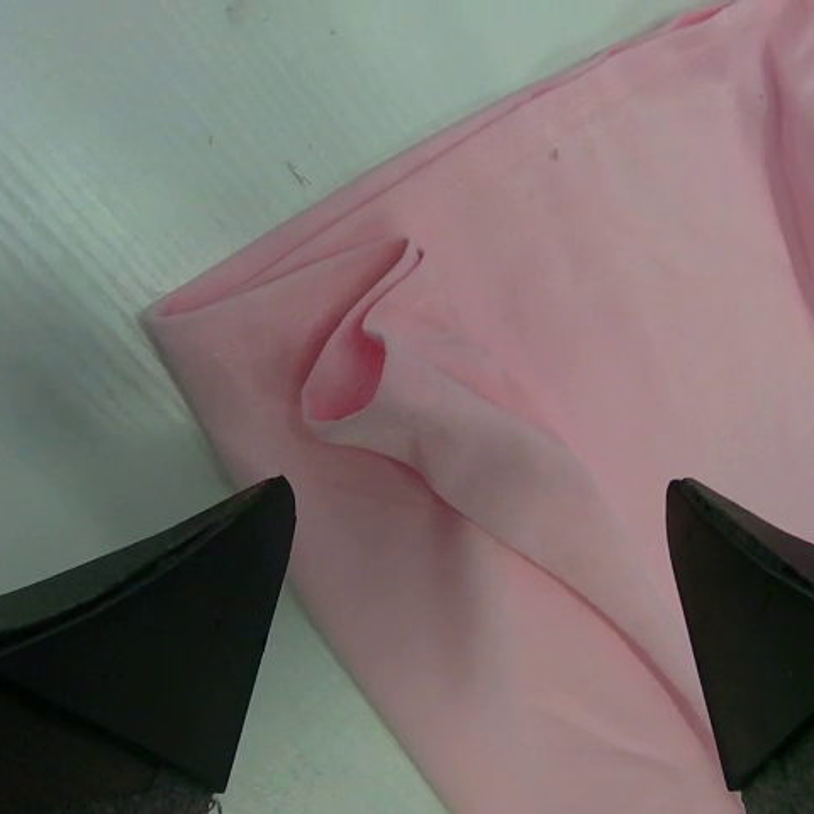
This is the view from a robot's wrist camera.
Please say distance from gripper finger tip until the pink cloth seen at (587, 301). 11.7 centimetres
